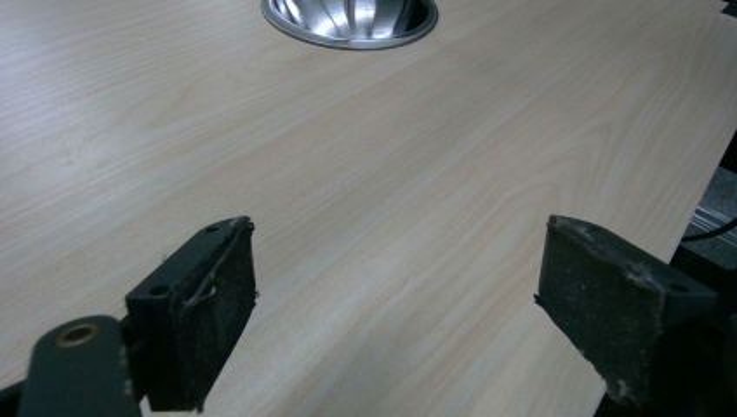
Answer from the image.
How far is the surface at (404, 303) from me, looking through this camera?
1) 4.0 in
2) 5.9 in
2) 5.9 in
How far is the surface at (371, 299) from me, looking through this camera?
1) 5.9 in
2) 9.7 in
1) 5.9 in
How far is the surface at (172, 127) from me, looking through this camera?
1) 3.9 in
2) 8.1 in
2) 8.1 in
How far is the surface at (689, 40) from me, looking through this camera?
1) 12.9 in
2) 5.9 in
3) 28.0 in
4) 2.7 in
1) 12.9 in
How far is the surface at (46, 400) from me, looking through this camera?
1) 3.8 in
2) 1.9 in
2) 1.9 in
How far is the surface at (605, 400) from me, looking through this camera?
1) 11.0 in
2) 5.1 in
2) 5.1 in
